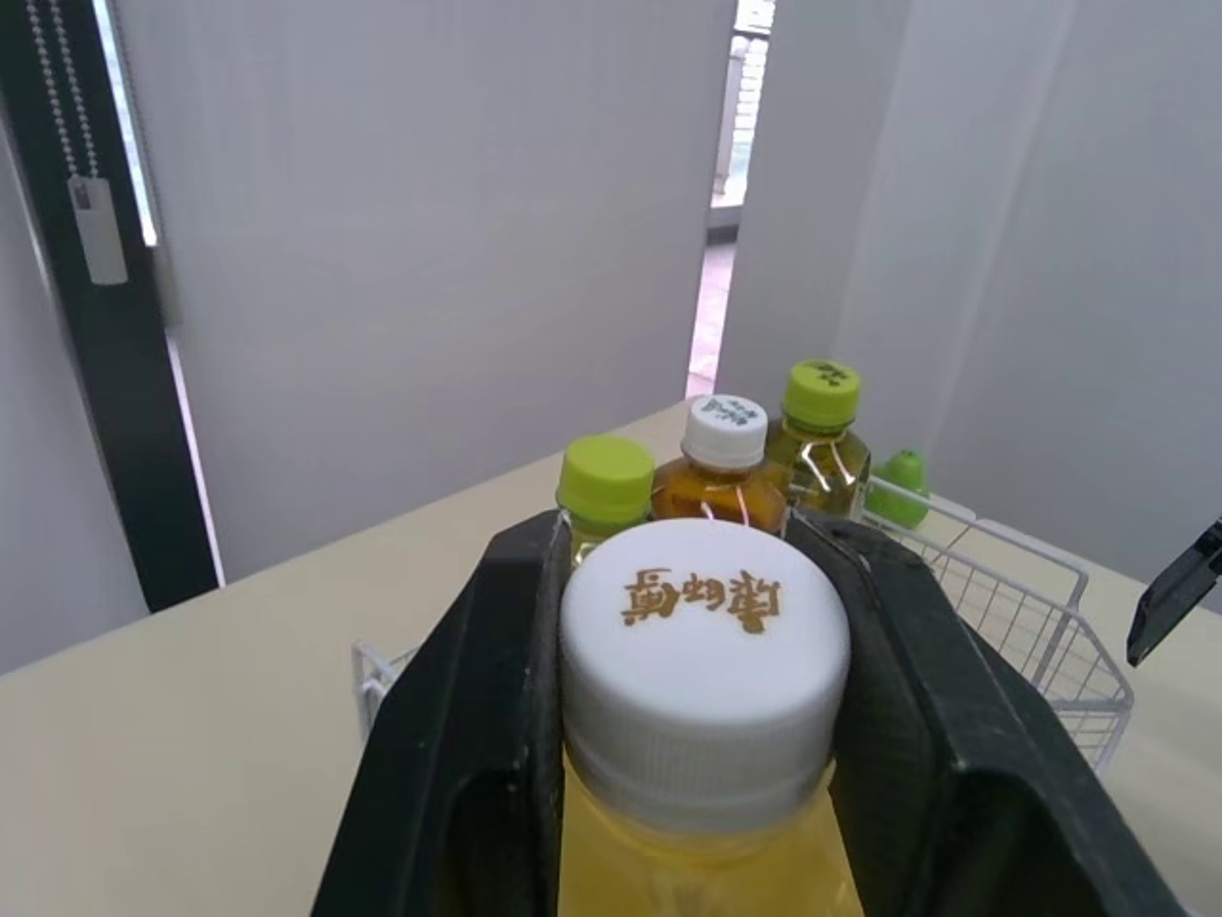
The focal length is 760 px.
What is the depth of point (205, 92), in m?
0.580
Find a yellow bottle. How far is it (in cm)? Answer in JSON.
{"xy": [718, 482], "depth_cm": 28.2}
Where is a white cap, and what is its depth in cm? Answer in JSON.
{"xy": [701, 688], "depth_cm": 6.8}
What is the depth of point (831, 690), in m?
0.071
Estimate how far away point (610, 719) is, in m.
0.070
